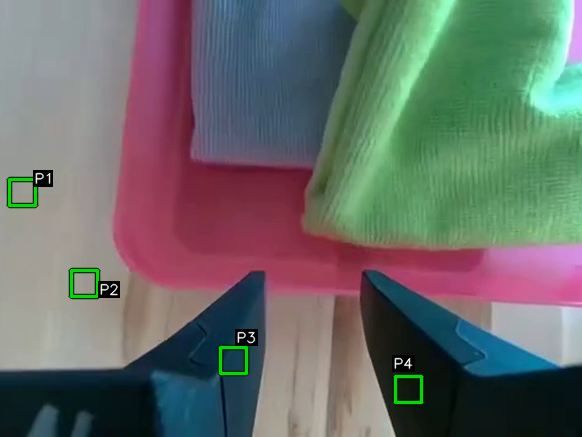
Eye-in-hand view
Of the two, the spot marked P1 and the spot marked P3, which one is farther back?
spot marked P1
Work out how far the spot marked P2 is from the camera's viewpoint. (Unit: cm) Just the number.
17.5
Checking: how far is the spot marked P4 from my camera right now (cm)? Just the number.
7.7
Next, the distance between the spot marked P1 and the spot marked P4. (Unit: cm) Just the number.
18.0
